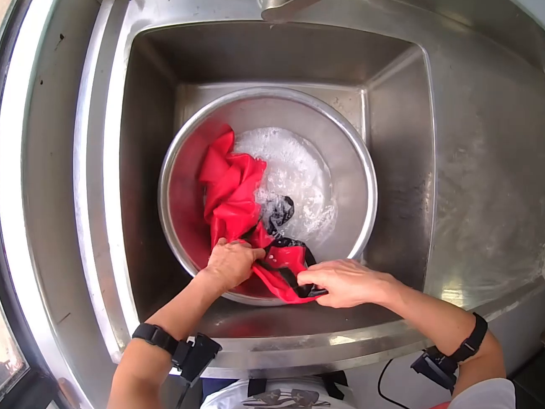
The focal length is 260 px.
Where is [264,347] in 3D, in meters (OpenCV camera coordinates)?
(-0.017, 0.236, 0.380)

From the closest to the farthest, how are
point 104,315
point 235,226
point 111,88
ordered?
point 111,88
point 104,315
point 235,226

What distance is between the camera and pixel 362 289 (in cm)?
31.1

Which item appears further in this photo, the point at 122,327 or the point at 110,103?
the point at 122,327

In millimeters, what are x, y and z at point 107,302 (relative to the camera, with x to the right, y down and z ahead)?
(-280, 166, 346)

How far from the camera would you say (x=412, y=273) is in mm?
434

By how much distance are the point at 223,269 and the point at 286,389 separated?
21.8 cm

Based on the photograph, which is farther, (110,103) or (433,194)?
(433,194)

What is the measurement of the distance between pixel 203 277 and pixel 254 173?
11.35 inches

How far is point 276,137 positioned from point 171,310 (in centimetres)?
43.4

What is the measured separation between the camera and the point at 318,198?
608 mm

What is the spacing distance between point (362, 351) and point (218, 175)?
1.518ft

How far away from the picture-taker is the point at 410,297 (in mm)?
283

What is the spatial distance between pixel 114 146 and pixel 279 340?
39.7cm

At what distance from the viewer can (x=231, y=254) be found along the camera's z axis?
0.42m

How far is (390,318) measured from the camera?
401mm

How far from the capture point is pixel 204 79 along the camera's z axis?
22.26 inches

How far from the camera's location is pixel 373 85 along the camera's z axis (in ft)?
1.83

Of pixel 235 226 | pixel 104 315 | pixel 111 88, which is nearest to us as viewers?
pixel 111 88

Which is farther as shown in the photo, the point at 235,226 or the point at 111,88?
the point at 235,226

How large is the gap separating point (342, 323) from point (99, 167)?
1.566 feet

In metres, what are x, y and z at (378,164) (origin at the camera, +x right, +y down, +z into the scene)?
(0.259, -0.097, 0.589)

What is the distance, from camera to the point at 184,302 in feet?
1.04
